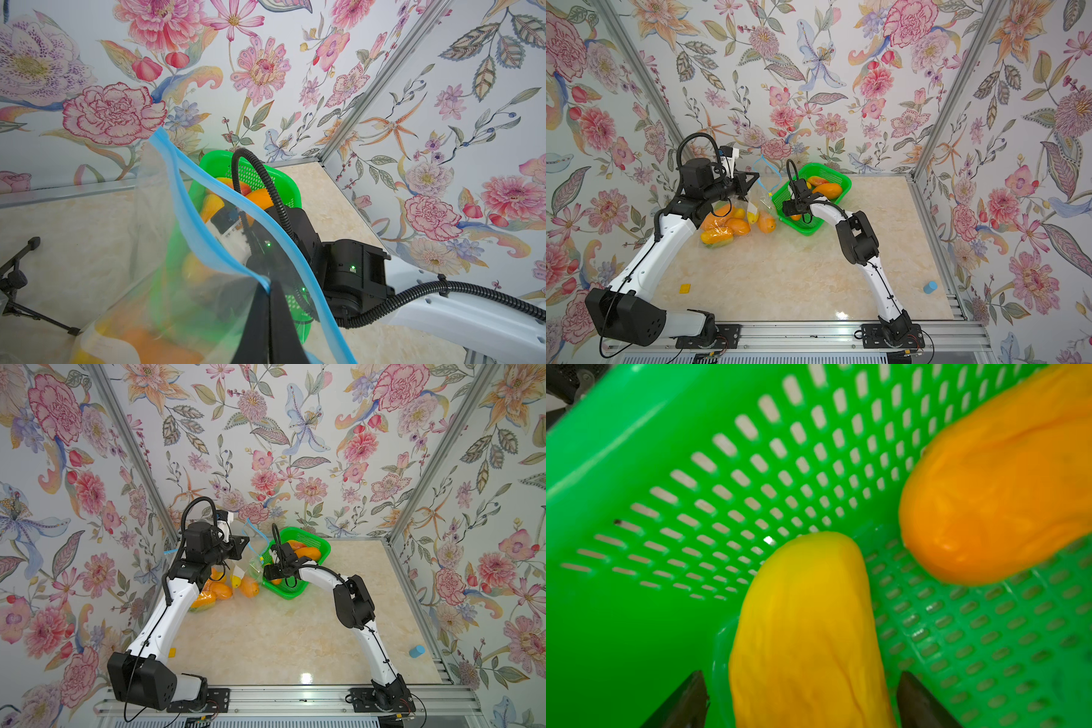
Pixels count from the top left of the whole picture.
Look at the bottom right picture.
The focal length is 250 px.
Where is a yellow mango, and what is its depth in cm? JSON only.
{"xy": [804, 603], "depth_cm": 8.5}
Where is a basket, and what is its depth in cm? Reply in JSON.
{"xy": [650, 468], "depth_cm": 6.1}
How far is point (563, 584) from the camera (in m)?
0.072
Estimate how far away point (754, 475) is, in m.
0.077
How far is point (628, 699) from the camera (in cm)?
10.3
